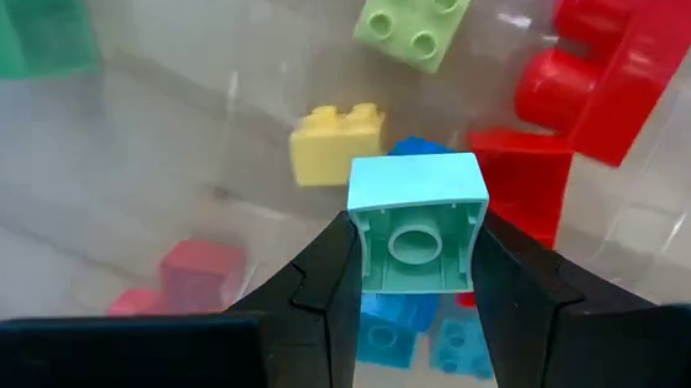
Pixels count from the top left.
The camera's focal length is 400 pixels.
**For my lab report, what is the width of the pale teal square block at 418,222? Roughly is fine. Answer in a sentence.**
To fit around the pale teal square block at 418,222, the fingers should spread 0.03 m.

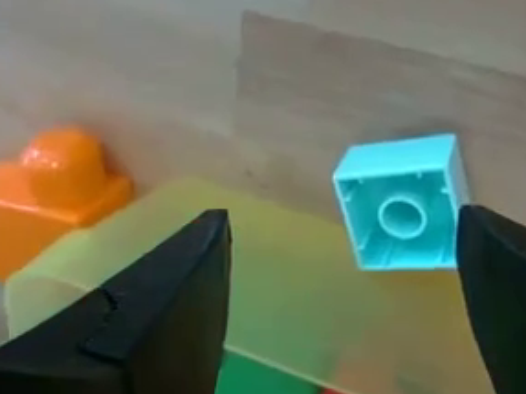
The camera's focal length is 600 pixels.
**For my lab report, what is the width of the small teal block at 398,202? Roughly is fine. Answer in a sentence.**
To fit around the small teal block at 398,202, the fingers should spread 0.03 m.

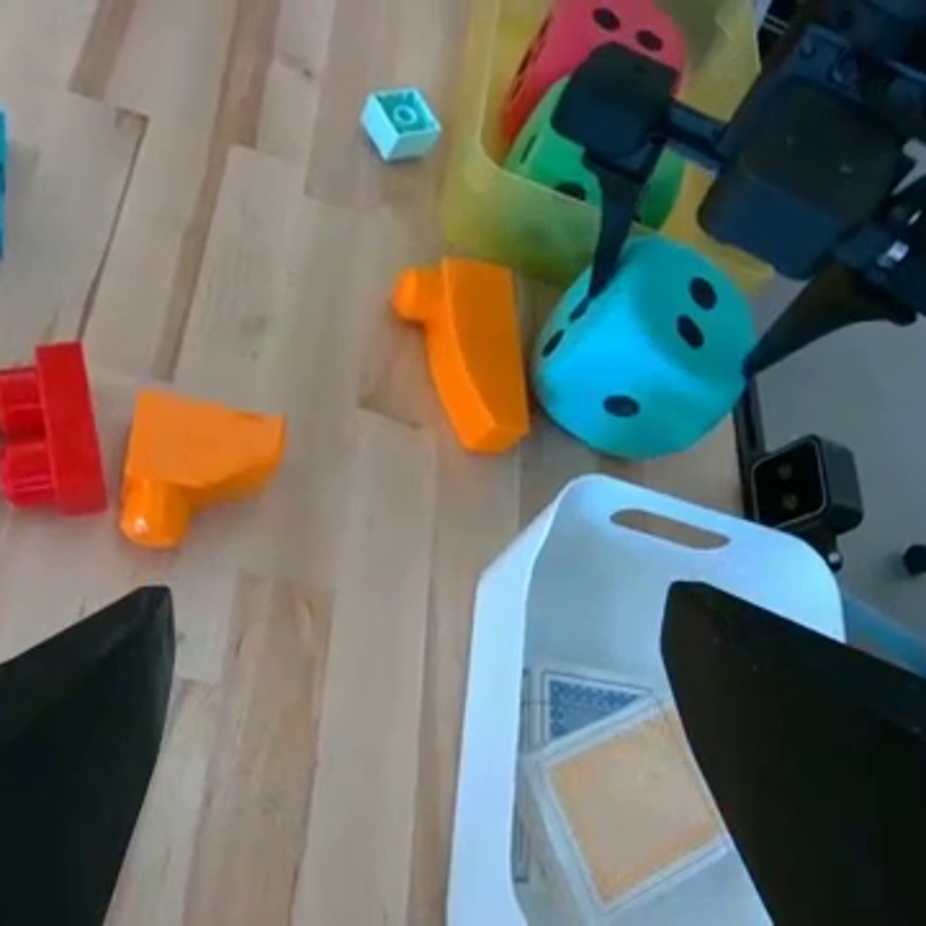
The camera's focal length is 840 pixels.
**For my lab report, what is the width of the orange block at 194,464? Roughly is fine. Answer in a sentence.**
To fit around the orange block at 194,464, the fingers should spread 0.05 m.

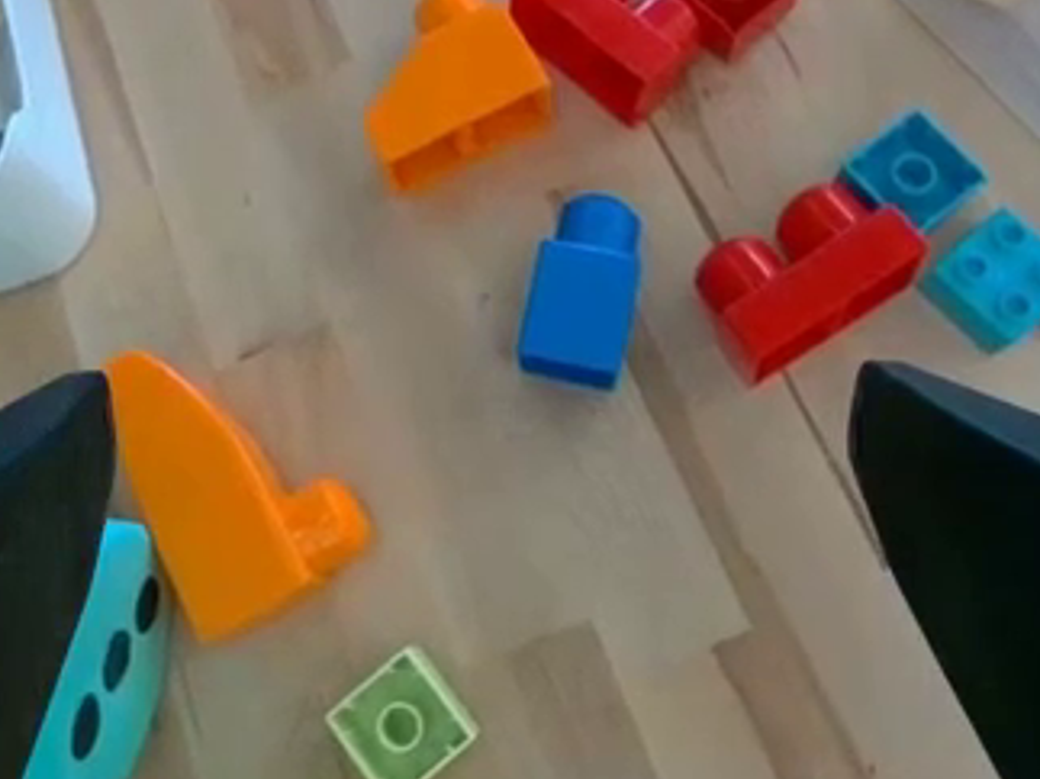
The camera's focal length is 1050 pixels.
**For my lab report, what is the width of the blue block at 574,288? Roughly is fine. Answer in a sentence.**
To fit around the blue block at 574,288, the fingers should spread 0.03 m.

